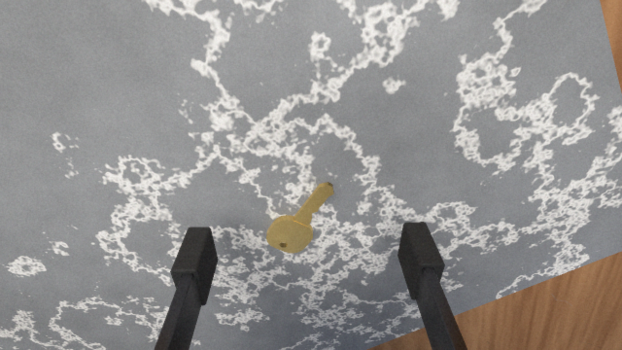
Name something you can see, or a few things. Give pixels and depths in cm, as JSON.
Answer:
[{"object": "key", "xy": [297, 224], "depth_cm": 16.4}]

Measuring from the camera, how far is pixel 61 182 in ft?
0.497

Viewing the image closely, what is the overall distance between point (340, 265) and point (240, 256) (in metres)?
0.055

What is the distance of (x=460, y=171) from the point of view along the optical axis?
152 millimetres

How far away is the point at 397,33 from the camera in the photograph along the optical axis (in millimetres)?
118

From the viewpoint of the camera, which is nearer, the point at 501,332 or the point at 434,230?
the point at 434,230

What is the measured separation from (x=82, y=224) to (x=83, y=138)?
0.167ft

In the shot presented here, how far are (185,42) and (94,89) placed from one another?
0.041m

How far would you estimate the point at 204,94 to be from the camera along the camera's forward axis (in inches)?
5.08

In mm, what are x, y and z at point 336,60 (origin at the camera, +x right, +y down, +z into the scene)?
(9, -41, 123)

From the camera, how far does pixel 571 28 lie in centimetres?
11.8

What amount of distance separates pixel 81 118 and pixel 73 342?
0.582ft

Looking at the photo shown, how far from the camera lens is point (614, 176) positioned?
155 mm

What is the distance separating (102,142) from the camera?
140 mm

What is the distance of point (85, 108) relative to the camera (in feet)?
0.431

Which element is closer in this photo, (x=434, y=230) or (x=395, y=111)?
(x=395, y=111)

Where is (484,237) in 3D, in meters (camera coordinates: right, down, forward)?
(0.090, 0.032, 0.176)

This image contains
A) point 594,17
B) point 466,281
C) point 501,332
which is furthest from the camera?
point 501,332
